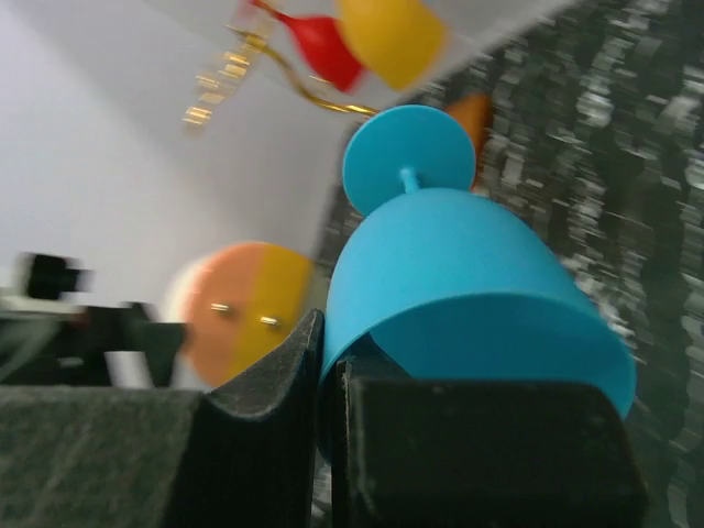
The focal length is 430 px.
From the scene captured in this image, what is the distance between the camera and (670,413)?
1.045ft

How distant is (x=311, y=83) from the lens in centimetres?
89.9

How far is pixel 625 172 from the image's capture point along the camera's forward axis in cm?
40.8

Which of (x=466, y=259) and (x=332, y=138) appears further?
(x=332, y=138)

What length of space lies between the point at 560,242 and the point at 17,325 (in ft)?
1.53

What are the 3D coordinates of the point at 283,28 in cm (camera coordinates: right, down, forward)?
(-12.6, -43.3, 77.5)

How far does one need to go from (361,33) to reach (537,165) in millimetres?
245

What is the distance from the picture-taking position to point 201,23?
802 millimetres

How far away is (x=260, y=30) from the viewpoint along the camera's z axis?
2.552 feet

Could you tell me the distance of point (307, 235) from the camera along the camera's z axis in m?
0.94

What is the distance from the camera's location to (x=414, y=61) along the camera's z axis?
1.396 ft

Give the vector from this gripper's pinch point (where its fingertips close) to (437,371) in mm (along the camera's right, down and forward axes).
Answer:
(38, 20, 3)

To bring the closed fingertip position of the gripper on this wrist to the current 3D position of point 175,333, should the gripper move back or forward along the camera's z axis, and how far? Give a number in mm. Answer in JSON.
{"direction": "forward", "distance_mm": 190}

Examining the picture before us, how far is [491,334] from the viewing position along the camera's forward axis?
0.15 metres

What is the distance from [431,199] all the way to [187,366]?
1.728ft

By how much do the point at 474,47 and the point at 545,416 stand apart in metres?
0.75

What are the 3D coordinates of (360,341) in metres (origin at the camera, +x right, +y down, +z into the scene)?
(0.002, 0.018, 0.107)

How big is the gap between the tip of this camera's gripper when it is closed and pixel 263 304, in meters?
0.50

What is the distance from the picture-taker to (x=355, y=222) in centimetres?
78.9

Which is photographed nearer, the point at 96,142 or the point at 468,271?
the point at 468,271

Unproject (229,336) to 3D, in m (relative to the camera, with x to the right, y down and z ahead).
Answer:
(-0.172, 0.095, 0.604)

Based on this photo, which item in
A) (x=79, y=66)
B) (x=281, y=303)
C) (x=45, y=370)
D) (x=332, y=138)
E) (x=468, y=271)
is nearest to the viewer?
(x=468, y=271)

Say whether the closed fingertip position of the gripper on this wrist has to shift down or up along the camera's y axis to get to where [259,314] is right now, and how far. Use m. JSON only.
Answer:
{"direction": "down", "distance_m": 0.050}

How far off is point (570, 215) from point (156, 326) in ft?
1.34

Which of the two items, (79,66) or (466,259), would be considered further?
(79,66)

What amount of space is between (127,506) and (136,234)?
0.81 m

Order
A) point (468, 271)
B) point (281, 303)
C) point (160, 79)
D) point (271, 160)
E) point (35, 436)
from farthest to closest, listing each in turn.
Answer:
point (271, 160), point (160, 79), point (281, 303), point (468, 271), point (35, 436)
